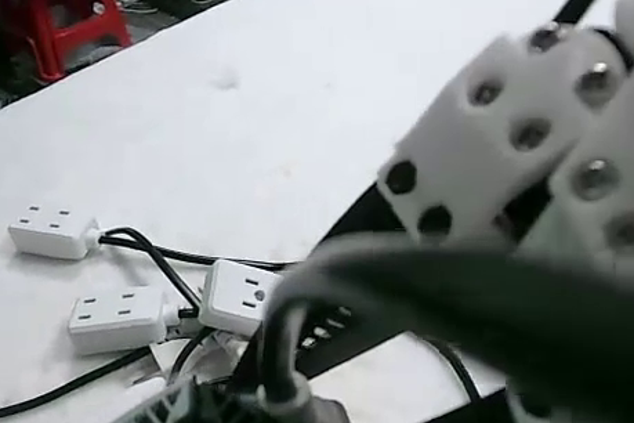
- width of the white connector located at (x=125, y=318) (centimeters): 3.2
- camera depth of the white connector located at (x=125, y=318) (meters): 0.319
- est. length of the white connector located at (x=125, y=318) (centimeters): 5.6
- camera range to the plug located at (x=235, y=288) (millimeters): 302
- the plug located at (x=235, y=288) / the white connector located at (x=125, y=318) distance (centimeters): 6.1
